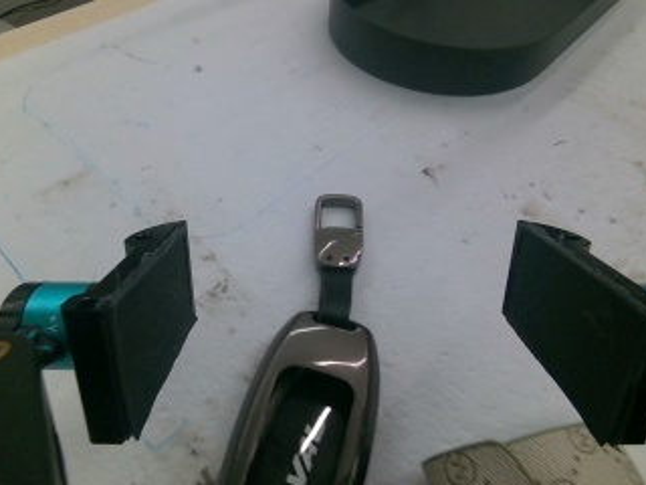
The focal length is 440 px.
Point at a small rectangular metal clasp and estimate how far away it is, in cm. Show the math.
Pixel: (338, 241)
Endpoints: (315, 231), (362, 231)
Size in the image = 362 - 315 = 47 px
Real size ≈ 2.0 cm
Distance from the camera = focal length · real size / size in the image = 440 · 2.0 / 47 = 18.7 cm
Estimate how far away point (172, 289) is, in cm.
9.4
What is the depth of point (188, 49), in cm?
28.3
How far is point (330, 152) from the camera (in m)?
0.227
